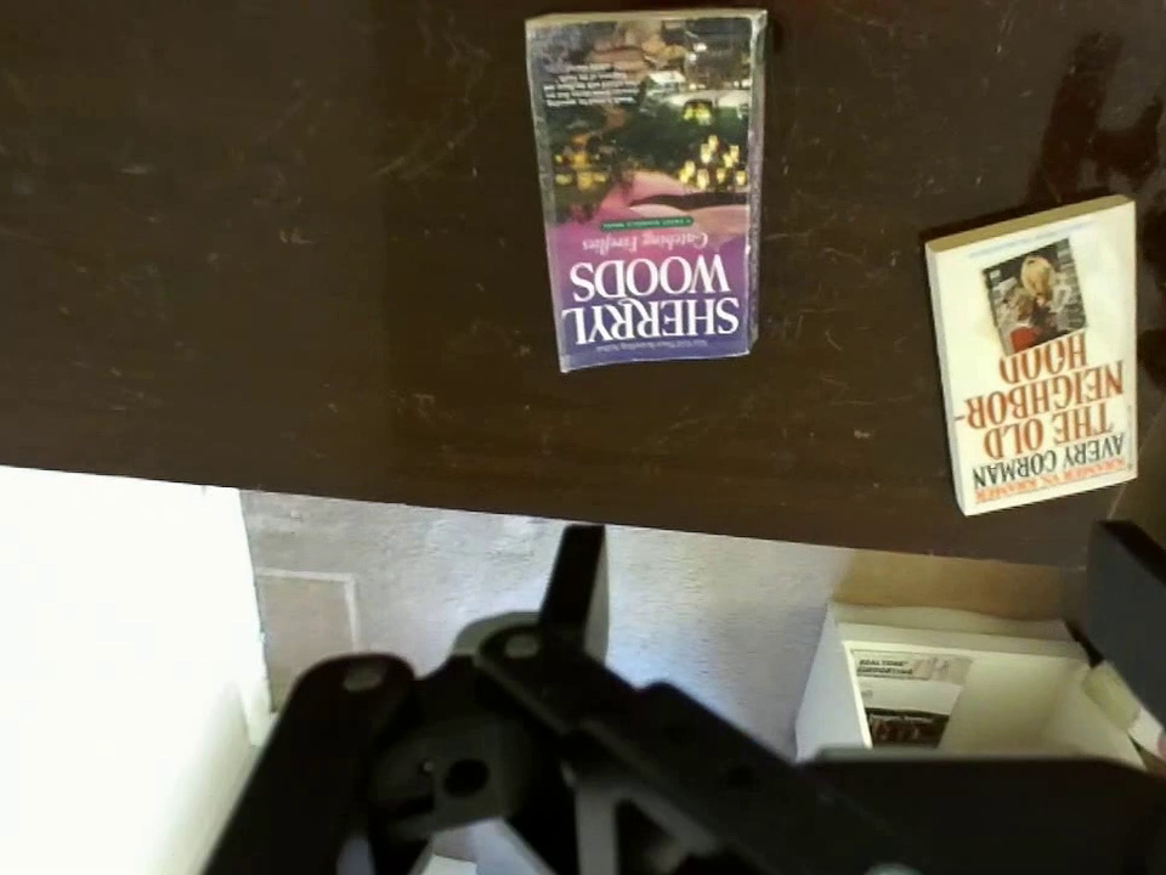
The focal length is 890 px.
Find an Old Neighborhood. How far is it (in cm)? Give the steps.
Location: (1034, 366)
Edge pixels: (940, 368), (1137, 344)
Apparent size = sqrt((1137 - 940)^2 + (368 - 344)^2) = 198 px
Actual size: about 11.1 cm
Distance from the camera = focal length * actual size / apparent size = 890 * 11.1 / 198 = 49.9 cm
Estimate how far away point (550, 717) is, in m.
0.101
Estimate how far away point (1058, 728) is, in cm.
162.7
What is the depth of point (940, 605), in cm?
165.9
